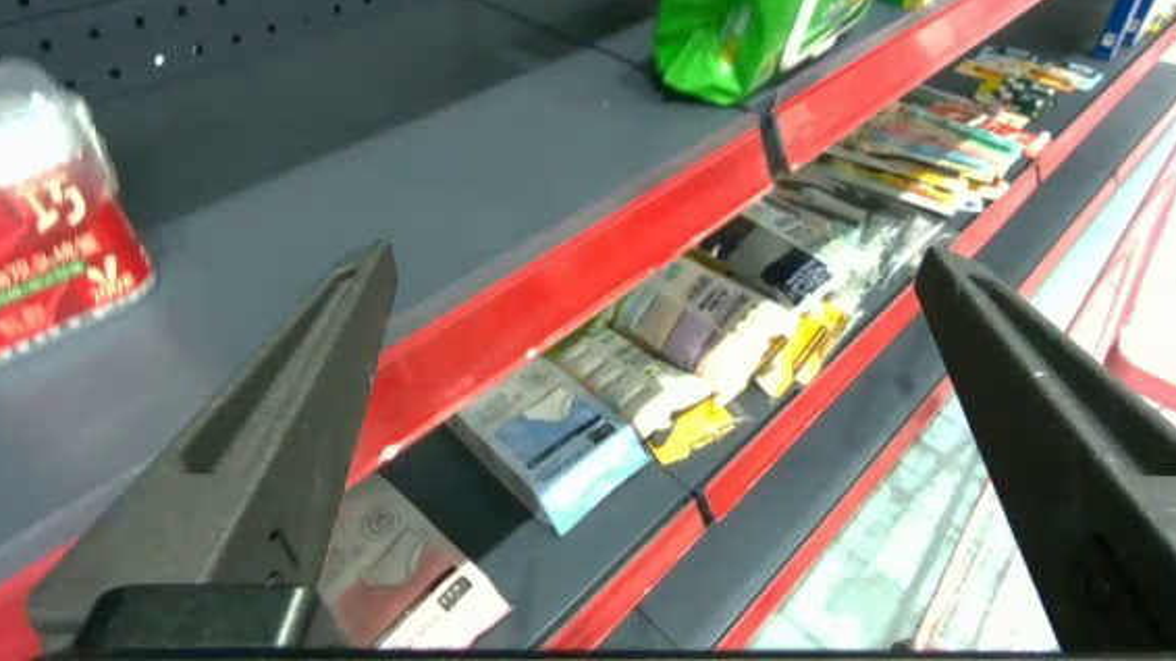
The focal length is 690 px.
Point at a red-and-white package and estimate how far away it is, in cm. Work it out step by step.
Location: (30, 204)
Endpoints: (49, 75), (49, 337)
Size in pixels = 337 − 75 = 262 px
Actual size ≈ 10.5 cm
Distance = focal length × actual size ÷ size in pixels = 690 × 10.5 ÷ 262 = 27.7 cm
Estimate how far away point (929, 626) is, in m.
1.06
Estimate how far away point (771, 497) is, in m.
1.10
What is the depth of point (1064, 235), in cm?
159.2
